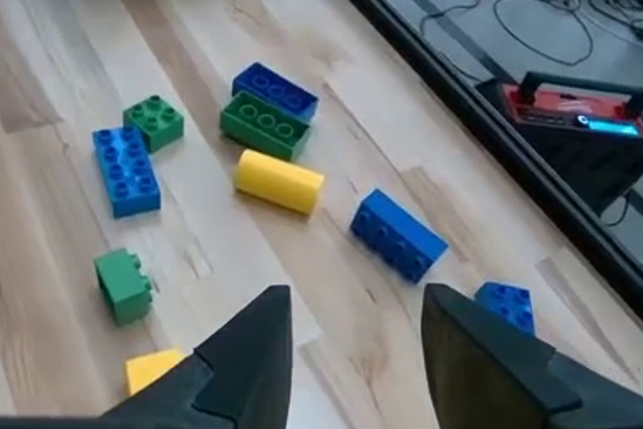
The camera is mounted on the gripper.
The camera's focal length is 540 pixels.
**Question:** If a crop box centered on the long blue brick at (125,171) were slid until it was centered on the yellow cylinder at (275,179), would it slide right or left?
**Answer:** Right.

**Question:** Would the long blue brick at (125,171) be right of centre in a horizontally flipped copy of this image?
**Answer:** Yes.

